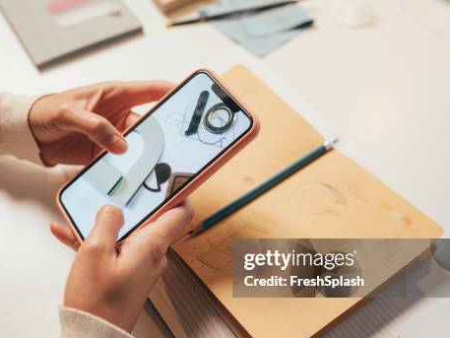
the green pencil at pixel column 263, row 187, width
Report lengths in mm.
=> 7
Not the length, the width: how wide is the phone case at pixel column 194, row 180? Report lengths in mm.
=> 67
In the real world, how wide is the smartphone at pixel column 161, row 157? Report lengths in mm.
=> 68
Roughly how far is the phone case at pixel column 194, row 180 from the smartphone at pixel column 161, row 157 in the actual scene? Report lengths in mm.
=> 36
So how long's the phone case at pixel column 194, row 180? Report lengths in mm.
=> 161
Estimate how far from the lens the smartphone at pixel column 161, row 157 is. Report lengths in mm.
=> 552
